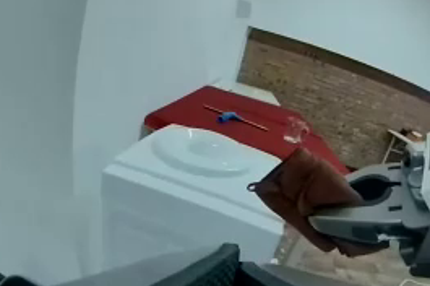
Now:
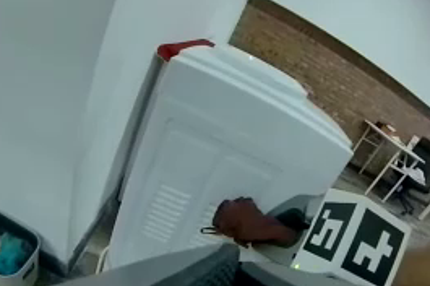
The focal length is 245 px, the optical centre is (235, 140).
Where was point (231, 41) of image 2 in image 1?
[239, 78]
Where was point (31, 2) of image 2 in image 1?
[14, 112]
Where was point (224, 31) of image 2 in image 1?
[229, 71]
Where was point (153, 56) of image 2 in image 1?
[140, 127]
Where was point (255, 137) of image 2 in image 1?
[183, 226]
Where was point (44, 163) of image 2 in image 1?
[52, 238]
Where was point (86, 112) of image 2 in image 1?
[74, 197]
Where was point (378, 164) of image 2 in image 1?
hidden
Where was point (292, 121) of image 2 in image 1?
[210, 211]
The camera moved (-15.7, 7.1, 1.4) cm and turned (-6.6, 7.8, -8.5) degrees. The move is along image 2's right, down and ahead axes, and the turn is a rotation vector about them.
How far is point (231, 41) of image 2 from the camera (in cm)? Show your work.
In image 1: (239, 78)
Lens distortion: small
Without the rotation = (239, 78) rotated by (6.6, -7.8, 8.5) degrees = (217, 45)
Parallax in x = 217 − 231 = -14 px
Pixels from centre = 217 − 235 = -18 px
Depth = (focal length × move right − pixels from centre × move ahead) ÷ parallax = (245 × (-15.7) − (-18) × 1.4) ÷ (-14) = (-3846.5 − (-25.2)) ÷ (-14) = -3821.3 ÷ (-14) = 272.9 cm
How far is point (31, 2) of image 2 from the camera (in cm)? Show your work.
In image 1: (14, 112)
Lens distortion: too large to triangulate
Depth by eye ≈ 34.2 cm
